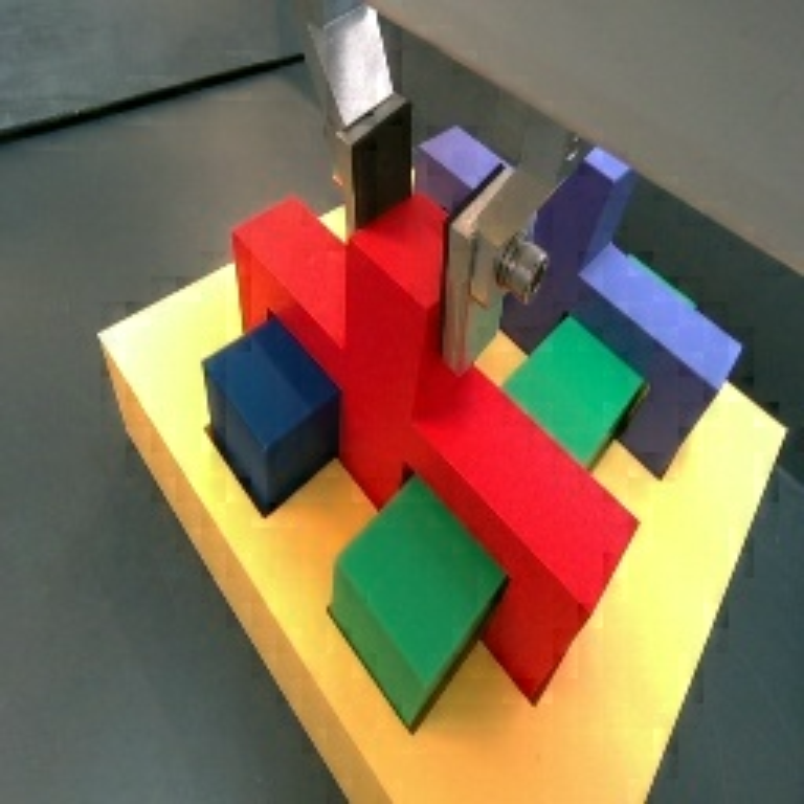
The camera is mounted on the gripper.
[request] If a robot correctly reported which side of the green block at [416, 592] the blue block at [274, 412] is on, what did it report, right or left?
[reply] left
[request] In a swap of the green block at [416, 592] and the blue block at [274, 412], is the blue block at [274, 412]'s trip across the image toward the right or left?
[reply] right
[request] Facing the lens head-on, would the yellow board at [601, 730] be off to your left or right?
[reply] left
